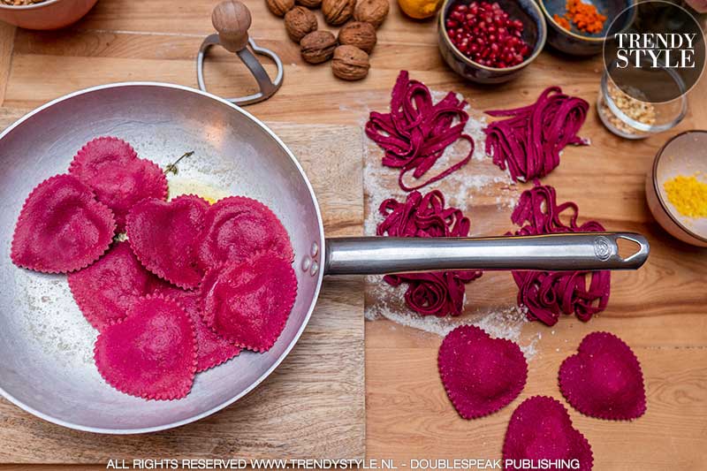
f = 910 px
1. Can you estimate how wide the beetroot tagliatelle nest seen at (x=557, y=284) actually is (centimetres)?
9.1
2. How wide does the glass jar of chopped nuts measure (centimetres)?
8.4
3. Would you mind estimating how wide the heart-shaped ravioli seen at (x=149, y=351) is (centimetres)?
8.1
